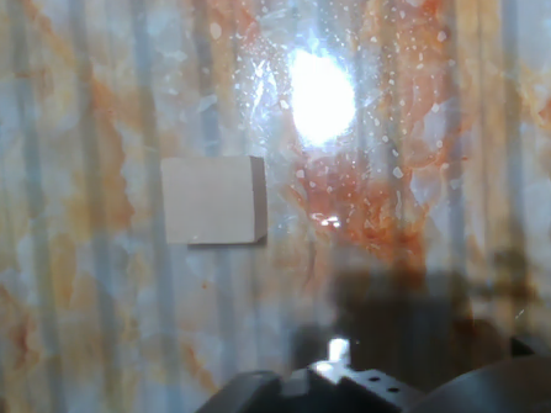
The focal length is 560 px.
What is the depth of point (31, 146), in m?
0.418
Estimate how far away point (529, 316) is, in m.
0.433
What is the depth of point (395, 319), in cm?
43.1
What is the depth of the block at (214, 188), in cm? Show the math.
Physical size ≈ 5.5 cm
Opposite edges: (214, 158), (214, 243)
Size in the image = 243 - 158 = 85 px
Depth = focal length * physical size / size in the image = 560 * 5.5 / 85 = 36.2 cm
